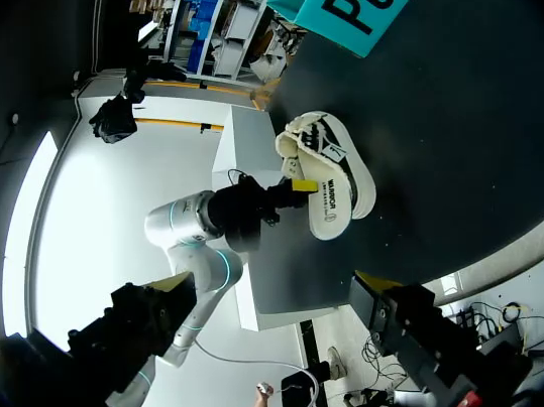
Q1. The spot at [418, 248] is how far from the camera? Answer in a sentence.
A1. It's roughly 22.5 centimetres from the lens.

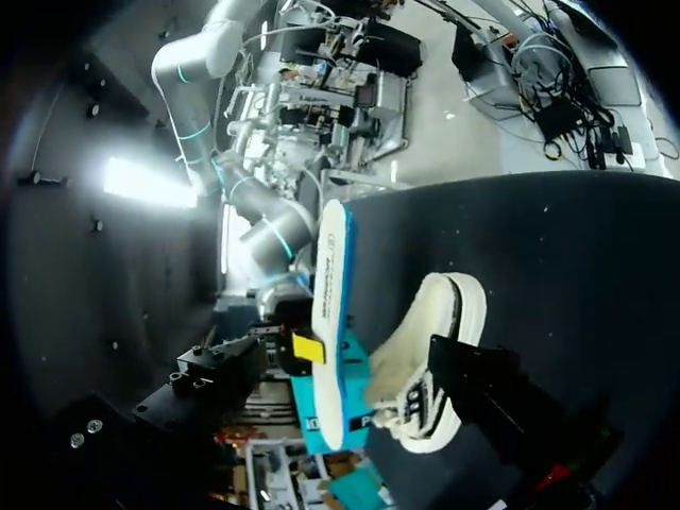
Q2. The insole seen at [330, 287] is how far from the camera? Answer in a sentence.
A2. It's roughly 17.0 centimetres from the lens.

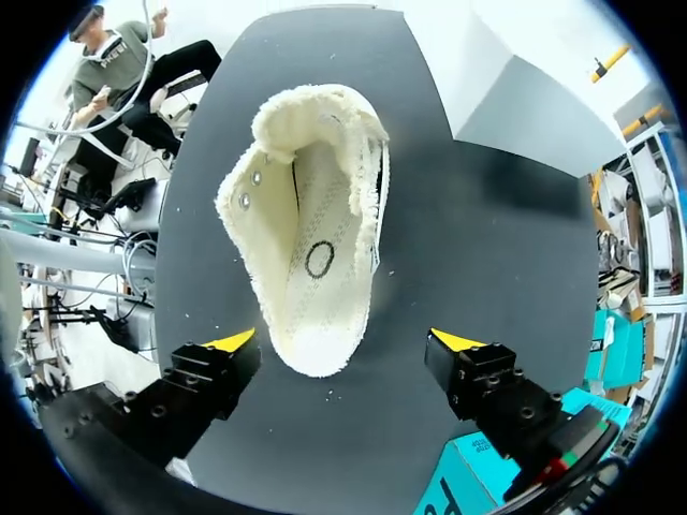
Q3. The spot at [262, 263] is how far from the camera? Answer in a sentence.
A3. It's roughly 14.0 centimetres from the lens.

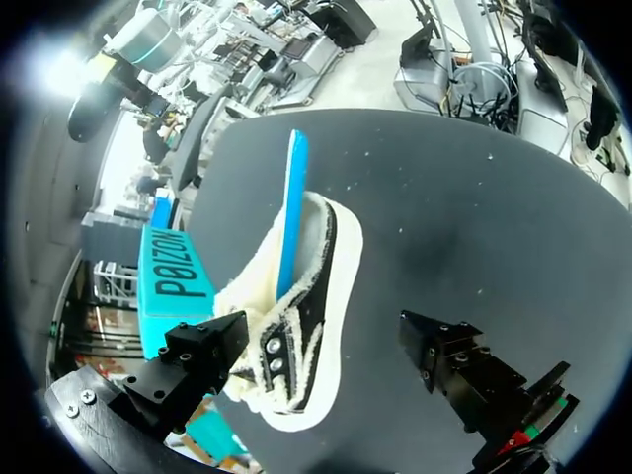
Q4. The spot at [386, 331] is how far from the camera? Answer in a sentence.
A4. It's roughly 16.3 centimetres from the lens.

